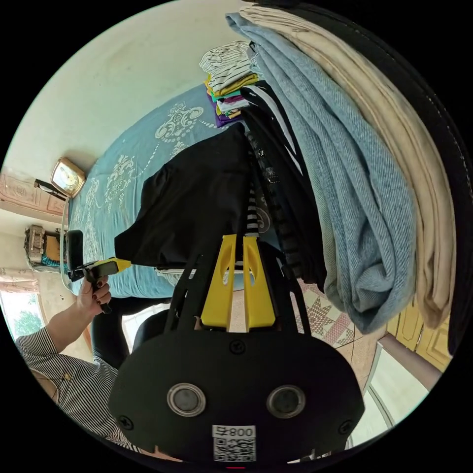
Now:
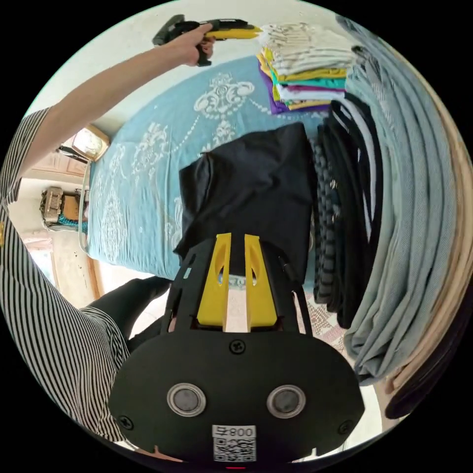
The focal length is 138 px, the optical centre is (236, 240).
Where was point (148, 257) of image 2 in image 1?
[121, 278]
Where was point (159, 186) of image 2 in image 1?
[128, 207]
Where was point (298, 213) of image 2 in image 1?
[244, 192]
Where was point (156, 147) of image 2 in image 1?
[125, 175]
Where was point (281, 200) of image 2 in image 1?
[227, 187]
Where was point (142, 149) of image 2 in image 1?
[113, 179]
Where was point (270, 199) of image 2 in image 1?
[217, 189]
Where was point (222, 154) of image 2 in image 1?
[175, 164]
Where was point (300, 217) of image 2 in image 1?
[246, 195]
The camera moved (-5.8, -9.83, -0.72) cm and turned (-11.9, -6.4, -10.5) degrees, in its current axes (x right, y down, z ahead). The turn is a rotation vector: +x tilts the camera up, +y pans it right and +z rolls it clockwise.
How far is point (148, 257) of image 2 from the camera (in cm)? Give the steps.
Same point in image 1: (121, 278)
Lens distortion: too large to triangulate
Depth by eye ≈ 50.1 cm
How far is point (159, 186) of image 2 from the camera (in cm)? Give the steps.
Same point in image 1: (128, 207)
Lens distortion: too large to triangulate
Depth by eye ≈ 47.7 cm
